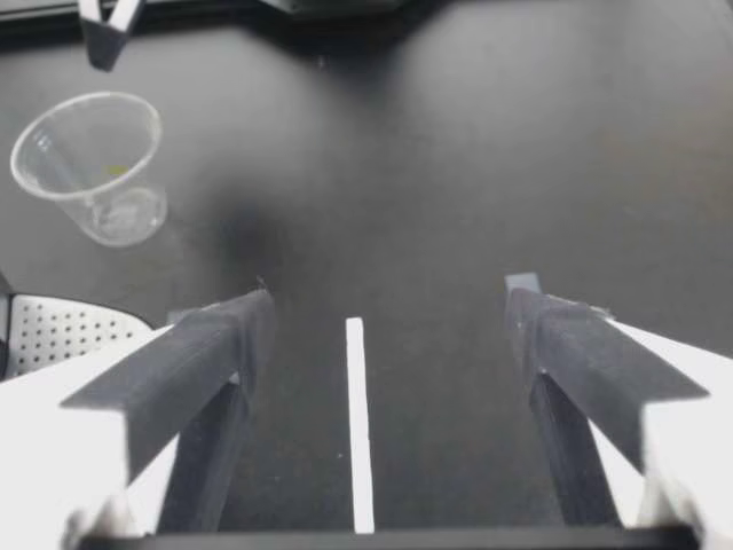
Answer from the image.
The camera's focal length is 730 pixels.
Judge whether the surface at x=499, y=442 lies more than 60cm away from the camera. No
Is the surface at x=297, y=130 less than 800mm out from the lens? Yes
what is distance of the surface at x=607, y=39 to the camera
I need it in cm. Around 56.0cm
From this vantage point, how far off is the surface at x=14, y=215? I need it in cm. Around 50.3cm
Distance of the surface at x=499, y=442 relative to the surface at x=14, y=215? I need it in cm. Around 36.2cm
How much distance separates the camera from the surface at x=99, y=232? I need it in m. Around 0.479m
